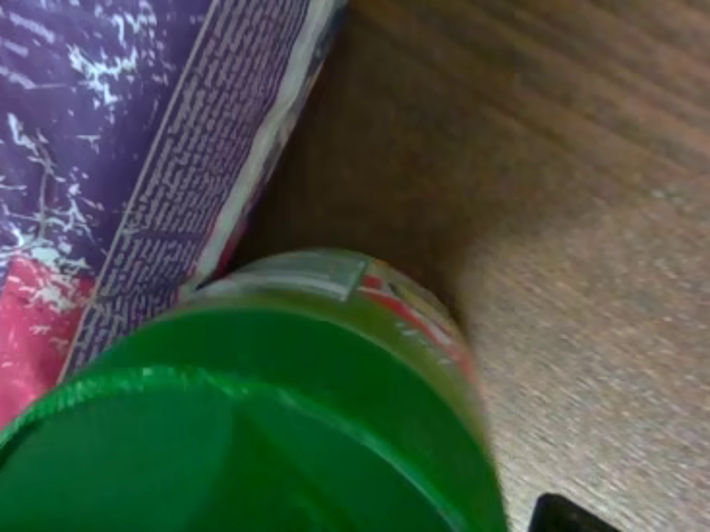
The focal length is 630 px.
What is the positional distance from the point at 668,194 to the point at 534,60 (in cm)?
3.6

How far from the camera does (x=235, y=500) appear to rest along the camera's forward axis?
60mm

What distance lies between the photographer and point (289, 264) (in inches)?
4.27

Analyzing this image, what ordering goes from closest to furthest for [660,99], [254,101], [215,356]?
[215,356], [254,101], [660,99]

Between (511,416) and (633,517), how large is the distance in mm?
33

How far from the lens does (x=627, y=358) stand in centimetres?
13.5

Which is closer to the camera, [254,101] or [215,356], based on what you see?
[215,356]

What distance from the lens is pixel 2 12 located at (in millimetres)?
77

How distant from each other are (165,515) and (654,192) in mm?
109

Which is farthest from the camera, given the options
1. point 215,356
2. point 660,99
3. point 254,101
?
point 660,99

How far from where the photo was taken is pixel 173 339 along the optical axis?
6.5 cm

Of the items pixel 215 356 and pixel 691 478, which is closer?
pixel 215 356

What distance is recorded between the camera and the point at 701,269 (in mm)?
131

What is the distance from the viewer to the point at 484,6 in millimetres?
127

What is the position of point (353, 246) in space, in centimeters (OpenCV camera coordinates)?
(-0.1, -0.4, 13.7)

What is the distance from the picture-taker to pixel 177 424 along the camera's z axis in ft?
0.191

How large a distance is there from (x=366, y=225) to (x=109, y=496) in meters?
0.087

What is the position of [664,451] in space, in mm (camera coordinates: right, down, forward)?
(63, 38, 138)

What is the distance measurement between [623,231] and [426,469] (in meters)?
0.088

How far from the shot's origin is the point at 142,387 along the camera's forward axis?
0.188 feet

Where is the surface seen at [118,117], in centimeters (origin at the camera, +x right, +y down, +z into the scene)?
(-3.2, -2.0, 8.1)

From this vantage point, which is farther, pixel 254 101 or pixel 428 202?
pixel 428 202
